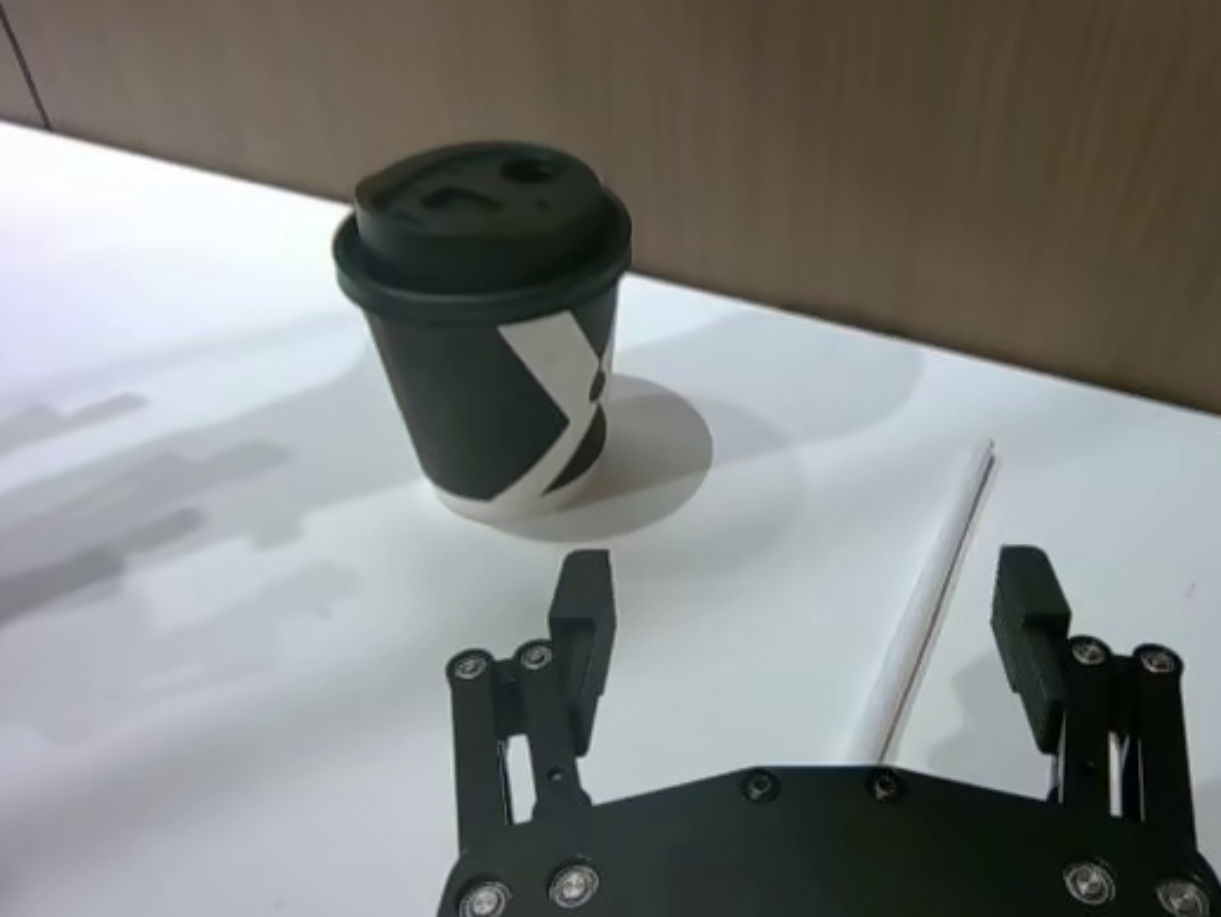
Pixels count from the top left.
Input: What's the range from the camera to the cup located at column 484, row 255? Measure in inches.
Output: 10.0 inches
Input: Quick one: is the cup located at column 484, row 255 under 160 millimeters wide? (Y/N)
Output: Y
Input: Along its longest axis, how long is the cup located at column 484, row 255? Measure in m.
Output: 0.120 meters
